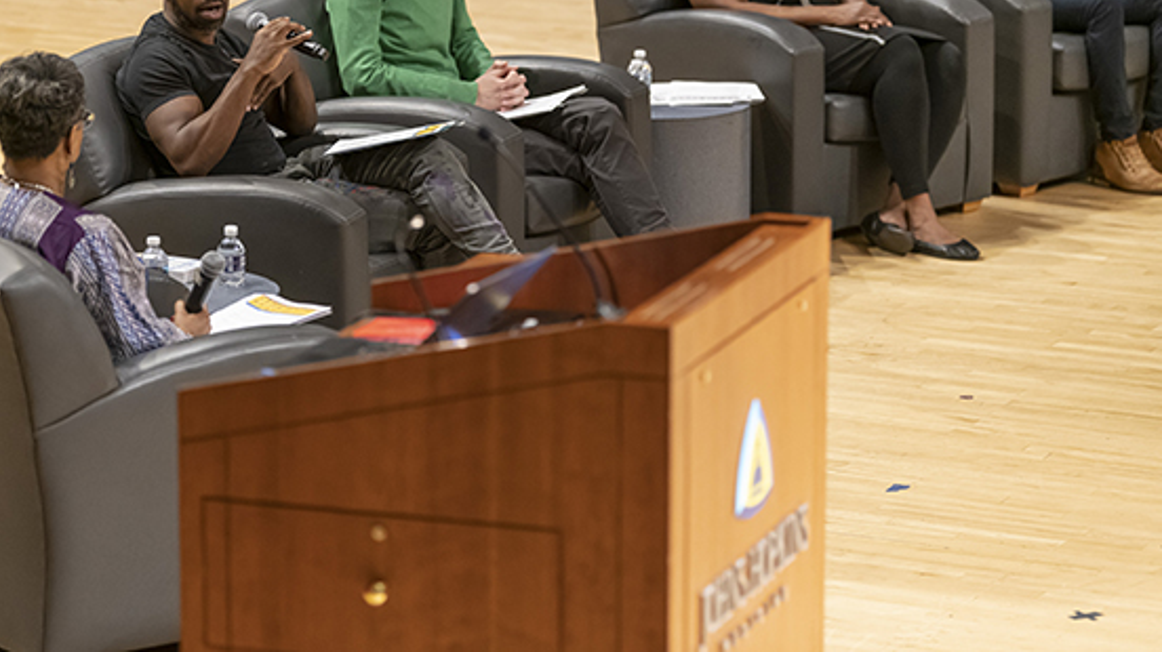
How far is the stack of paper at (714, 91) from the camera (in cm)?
798.1
